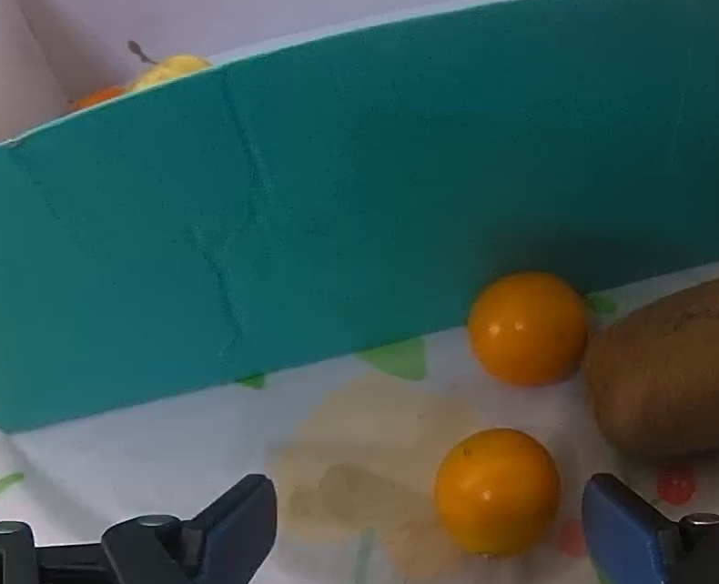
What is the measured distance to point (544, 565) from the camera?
161 millimetres

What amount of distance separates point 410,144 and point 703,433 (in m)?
0.101

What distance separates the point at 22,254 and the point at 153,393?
7.3 cm

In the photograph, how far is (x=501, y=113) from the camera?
0.484ft

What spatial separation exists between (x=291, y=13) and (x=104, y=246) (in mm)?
220

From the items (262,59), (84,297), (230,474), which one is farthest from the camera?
(230,474)

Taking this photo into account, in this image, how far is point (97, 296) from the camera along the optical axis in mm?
171

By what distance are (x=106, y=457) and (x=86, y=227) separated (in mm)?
88

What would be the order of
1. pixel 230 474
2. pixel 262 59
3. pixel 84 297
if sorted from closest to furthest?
pixel 262 59, pixel 84 297, pixel 230 474

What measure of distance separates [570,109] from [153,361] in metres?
0.137

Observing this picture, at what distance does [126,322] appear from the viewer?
0.595 ft

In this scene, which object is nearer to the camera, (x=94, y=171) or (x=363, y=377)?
(x=94, y=171)

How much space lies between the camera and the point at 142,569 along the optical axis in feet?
0.273

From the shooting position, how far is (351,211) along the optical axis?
164 millimetres

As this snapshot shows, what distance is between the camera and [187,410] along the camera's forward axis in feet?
0.692

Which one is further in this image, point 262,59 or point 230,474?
point 230,474

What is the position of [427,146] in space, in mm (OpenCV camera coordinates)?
(15, -33, 152)

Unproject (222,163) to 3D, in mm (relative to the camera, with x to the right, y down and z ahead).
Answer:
(-30, -28, 145)

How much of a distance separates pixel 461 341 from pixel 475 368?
1.1cm

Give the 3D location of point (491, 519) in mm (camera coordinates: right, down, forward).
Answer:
(30, 53, 151)

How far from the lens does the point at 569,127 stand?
0.154m

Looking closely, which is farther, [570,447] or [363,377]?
[363,377]

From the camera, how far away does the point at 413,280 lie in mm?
190
